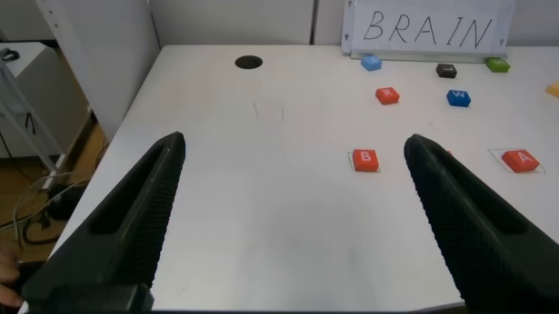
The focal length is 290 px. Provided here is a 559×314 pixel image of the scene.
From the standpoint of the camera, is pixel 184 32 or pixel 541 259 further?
pixel 184 32

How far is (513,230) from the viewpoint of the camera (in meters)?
0.077

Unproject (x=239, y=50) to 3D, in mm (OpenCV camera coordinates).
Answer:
(-90, -240, 653)

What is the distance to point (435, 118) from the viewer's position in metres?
0.504

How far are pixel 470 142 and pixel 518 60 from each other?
35.9 centimetres

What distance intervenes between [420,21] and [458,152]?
1.087 feet

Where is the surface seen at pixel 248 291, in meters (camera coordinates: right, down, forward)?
(-0.031, 0.136, 0.296)

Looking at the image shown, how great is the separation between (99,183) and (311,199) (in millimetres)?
284

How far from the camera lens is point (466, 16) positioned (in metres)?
0.618

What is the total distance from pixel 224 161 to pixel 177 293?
18.3cm

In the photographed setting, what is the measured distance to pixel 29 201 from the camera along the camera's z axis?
1.201 metres

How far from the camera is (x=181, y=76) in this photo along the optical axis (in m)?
0.576

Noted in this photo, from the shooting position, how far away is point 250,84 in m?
0.559

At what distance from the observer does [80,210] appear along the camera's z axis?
35.6cm

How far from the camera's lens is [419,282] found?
0.309 m

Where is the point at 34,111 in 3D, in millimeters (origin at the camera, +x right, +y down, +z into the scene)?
(-967, -181, 1110)

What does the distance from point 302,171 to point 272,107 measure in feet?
0.506

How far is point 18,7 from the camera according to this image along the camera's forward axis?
78.28 inches

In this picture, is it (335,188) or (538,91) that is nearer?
(335,188)

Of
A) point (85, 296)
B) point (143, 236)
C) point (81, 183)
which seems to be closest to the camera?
point (85, 296)

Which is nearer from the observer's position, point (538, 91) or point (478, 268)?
point (478, 268)

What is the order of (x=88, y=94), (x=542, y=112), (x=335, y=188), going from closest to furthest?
(x=335, y=188) < (x=88, y=94) < (x=542, y=112)

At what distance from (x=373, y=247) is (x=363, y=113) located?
0.248 metres
